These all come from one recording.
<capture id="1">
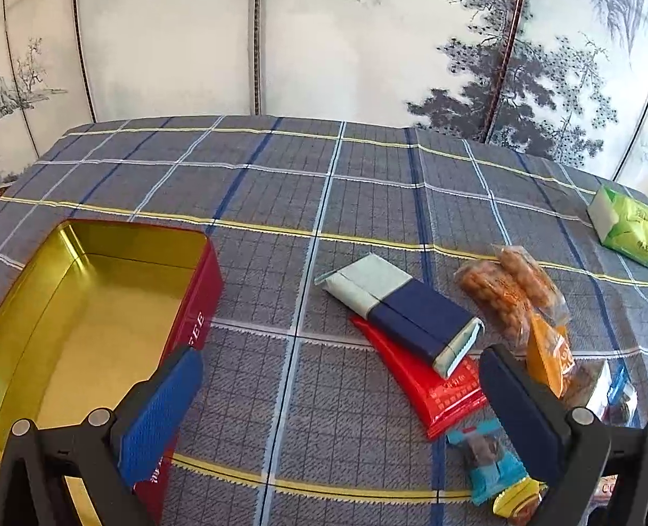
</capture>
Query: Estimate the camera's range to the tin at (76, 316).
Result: 233mm.
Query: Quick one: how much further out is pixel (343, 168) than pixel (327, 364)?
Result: 179mm.
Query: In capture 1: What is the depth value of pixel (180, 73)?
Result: 598mm.
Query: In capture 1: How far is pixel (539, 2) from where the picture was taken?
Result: 372mm.
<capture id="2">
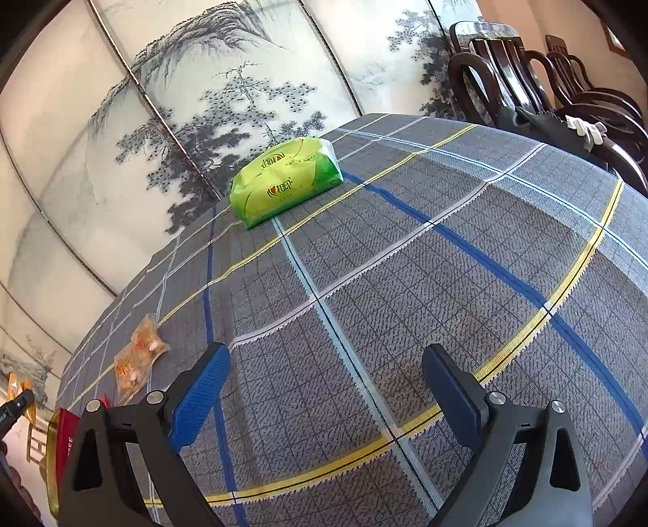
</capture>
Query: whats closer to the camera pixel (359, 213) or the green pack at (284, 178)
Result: Pixel (359, 213).
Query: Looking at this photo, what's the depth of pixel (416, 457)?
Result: 85mm.
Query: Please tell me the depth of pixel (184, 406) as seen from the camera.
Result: 64mm.
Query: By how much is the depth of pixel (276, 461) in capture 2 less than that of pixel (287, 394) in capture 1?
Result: 101mm.
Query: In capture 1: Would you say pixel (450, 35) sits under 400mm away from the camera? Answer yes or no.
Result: No.
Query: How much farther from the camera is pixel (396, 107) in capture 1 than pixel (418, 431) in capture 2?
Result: 520mm.
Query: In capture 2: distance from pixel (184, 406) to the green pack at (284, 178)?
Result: 256mm.
